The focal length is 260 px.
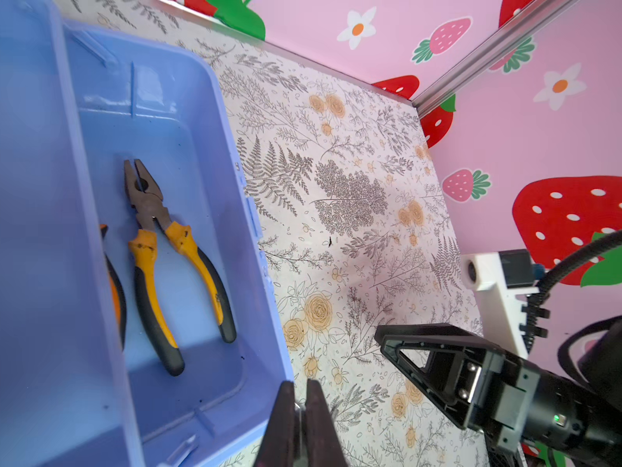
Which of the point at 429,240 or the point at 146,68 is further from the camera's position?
the point at 429,240

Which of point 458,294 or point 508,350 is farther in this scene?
point 458,294

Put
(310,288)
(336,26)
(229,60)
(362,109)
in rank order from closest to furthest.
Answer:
(310,288), (229,60), (336,26), (362,109)

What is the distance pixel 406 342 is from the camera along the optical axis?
22.8 centimetres

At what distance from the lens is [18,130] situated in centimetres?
13.0

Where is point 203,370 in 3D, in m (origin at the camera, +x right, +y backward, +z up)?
(-0.091, -0.212, -0.108)

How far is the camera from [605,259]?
0.427 metres

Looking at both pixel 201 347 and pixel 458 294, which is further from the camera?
pixel 458 294

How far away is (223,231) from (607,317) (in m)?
0.595

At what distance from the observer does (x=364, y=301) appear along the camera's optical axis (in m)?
0.345

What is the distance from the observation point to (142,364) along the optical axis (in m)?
0.190

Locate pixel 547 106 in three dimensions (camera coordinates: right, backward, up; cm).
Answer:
(41.1, -48.0, 20.6)

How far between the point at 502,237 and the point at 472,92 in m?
0.290

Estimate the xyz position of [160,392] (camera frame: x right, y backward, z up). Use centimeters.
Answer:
(-11.6, -19.1, -11.5)

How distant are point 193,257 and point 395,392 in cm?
29.4

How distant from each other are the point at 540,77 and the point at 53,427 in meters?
0.725

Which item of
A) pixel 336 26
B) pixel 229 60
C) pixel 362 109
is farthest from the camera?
pixel 362 109

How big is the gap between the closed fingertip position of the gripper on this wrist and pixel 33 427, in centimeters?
12.1

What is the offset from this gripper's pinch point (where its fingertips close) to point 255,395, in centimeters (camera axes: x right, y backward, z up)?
(-3.9, -10.7, -6.5)

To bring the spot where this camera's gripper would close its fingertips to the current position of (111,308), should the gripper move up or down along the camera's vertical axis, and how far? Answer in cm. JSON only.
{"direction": "up", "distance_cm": 2.3}

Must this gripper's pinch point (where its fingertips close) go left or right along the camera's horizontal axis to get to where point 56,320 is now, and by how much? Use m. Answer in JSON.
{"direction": "left", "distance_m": 0.117}

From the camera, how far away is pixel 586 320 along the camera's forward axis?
0.444 meters

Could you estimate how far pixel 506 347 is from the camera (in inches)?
8.87

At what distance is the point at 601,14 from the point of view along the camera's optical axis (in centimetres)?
43.1

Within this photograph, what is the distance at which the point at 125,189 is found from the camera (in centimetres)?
20.7

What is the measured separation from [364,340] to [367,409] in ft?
0.232

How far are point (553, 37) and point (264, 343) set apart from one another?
2.144 ft
